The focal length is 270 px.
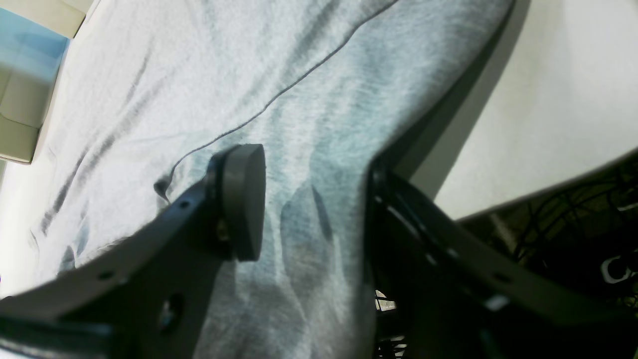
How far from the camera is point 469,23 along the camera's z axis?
0.097 metres

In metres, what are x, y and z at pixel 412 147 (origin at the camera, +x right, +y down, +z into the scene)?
(0.035, -0.012, 0.103)

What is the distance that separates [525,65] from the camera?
9.4 centimetres

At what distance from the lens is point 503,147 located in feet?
0.305

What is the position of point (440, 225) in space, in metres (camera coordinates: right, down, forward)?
(0.030, 0.011, 0.068)

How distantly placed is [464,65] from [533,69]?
0.073ft

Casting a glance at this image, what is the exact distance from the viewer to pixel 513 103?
0.307 feet

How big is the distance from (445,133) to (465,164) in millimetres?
13

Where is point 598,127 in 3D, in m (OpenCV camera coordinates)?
(0.084, -0.016, 0.081)

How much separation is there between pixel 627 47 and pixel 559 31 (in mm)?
19

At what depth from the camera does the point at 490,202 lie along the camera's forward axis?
93 mm

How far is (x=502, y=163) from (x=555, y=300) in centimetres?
5.7

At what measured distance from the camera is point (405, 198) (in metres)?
0.079

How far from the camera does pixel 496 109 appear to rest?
0.096m

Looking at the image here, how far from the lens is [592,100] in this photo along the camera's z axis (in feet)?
0.270

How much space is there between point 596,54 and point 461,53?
1.53 inches

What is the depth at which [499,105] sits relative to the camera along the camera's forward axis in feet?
0.313

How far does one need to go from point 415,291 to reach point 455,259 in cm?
2.0
